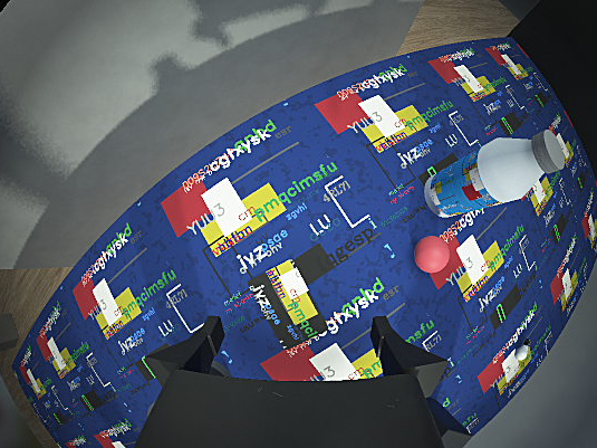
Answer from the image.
### Would you say the ball seen at <431, 254> lies more than 20 inches from where the camera is?
No

### the depth at the bottle seen at <493, 174> in inches?
Around 5.5 inches

### Can you measure the ball seen at <431, 254> to the card seen at <288, 305> in inches?
Around 6.1 inches

### I'd like to know the distance between the bulb seen at <522, 350> and the bottle seen at <493, 174>. I need it in inches.
Around 12.1 inches

### In this picture, how far from the camera is the card seen at <288, 305> in inches?
Around 9.4 inches

### Distance of the bulb seen at <522, 350> from the lens in inches?
Around 8.3 inches

### How far away from the viewer does the spot at <404, 327> sit in inches?
Around 9.3 inches

